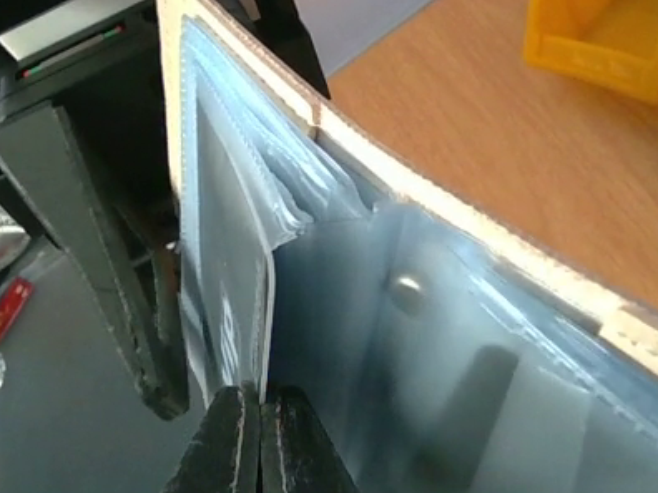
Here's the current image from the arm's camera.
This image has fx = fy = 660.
I need to know if the spot at pixel (128, 40) is closer than 0.08 m to the camera.
1. Yes
2. No
Answer: 2.
checking depth order, the spot at pixel (235, 390) or the spot at pixel (30, 105) nearer the camera?
1. the spot at pixel (235, 390)
2. the spot at pixel (30, 105)
Answer: 1.
Depth ordering question: the spot at pixel (545, 12) in front of the spot at pixel (117, 319) relative to the camera?
1. Yes
2. No
Answer: 2.
Find the distance between the spot at pixel (137, 475) and the camera.
1. 0.29 m
2. 0.60 m
3. 0.41 m
Answer: 2.
I'd like the distance from the camera to the spot at pixel (30, 389).
1. 2.90 m
2. 0.74 m
3. 1.46 m
Answer: 2.
Determine the distance from the spot at pixel (30, 389) to the spot at pixel (128, 40).
1. 0.37 m
2. 0.68 m
Answer: 2.
Could you tell me how far apart the spot at pixel (545, 12) and the spot at pixel (117, 319) really are?
1. 0.23 m
2. 0.11 m
3. 0.50 m
Answer: 3.
